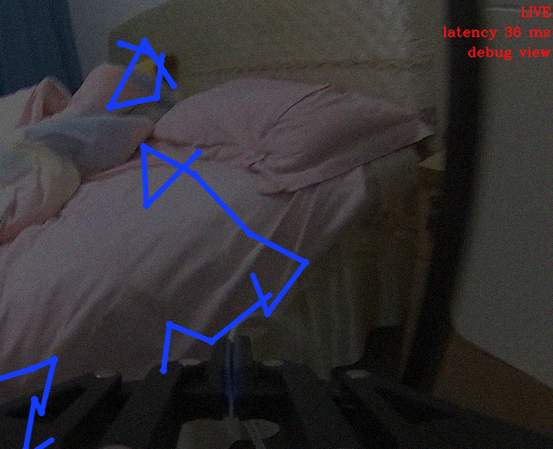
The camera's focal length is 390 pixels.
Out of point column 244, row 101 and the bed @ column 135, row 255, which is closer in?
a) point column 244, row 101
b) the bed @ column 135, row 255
b) the bed @ column 135, row 255
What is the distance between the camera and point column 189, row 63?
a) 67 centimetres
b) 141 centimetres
b) 141 centimetres
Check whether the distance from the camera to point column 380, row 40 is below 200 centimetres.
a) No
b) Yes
b) Yes
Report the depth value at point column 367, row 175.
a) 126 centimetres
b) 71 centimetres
b) 71 centimetres
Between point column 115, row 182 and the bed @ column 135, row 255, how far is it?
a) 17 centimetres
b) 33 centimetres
b) 33 centimetres
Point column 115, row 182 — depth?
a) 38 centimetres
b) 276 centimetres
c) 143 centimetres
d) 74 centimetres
d) 74 centimetres
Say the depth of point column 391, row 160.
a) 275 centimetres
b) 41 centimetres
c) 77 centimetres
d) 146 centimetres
c) 77 centimetres
